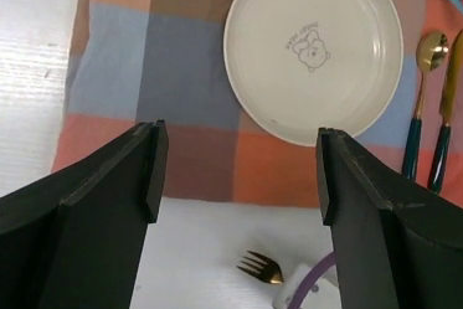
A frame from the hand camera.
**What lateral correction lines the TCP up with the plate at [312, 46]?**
right: 60 mm

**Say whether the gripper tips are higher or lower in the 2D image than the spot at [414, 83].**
lower

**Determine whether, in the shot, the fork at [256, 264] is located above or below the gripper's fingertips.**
below

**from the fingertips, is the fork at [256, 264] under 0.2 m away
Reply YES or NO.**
NO

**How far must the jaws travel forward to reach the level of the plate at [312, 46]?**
270 mm

